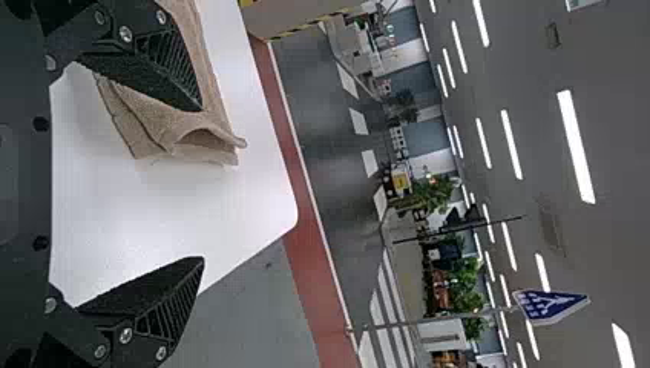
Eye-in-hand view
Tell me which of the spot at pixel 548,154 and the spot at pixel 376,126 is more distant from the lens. spot at pixel 376,126
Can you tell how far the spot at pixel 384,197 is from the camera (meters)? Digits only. 8.71
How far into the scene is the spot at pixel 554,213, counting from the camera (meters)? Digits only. 4.84
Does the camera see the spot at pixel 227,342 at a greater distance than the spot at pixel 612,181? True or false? False.
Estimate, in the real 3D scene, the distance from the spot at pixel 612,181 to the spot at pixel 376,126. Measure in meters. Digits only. 8.56
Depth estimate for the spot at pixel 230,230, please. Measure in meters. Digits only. 0.41
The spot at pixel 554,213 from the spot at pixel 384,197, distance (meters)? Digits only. 4.30
